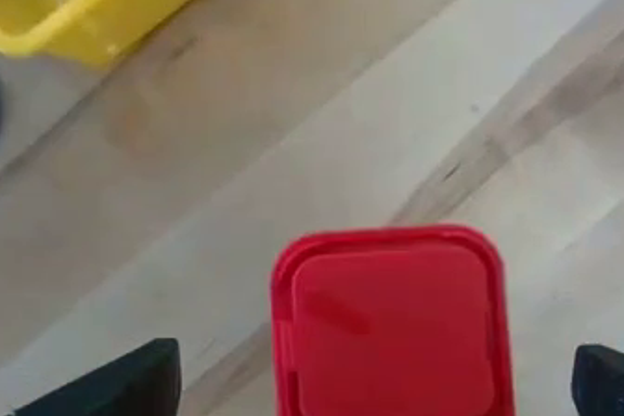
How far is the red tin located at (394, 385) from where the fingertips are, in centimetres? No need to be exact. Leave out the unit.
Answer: 1
